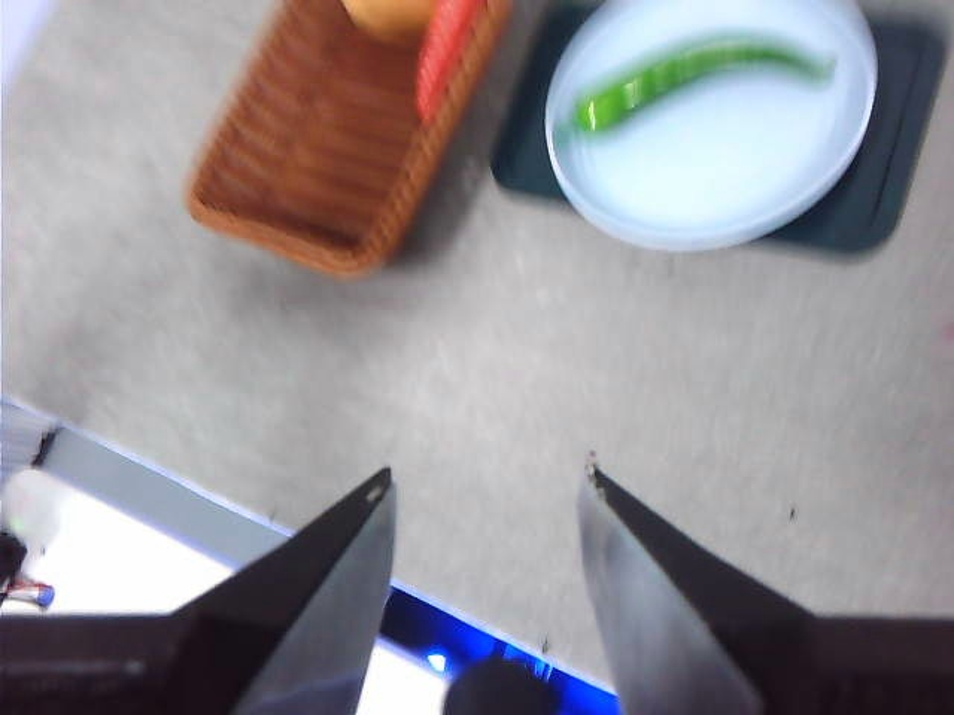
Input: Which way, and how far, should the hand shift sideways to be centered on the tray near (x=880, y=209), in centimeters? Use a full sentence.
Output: Centering the tool tip on the tray near (x=880, y=209) calls for a sideways translation of 23.3 cm right.
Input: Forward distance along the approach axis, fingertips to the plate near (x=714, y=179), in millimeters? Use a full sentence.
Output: The plate near (x=714, y=179) lies ahead of the gripper tips, along the gripper axis, by 348 mm.
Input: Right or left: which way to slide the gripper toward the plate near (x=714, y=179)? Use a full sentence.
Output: The lateral correction needed for the plate near (x=714, y=179) is to the right.
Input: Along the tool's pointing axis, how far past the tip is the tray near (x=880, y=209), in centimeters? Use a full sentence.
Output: The forward distance from the fingertips along the approach axis to the tray near (x=880, y=209) is 30.2 cm.
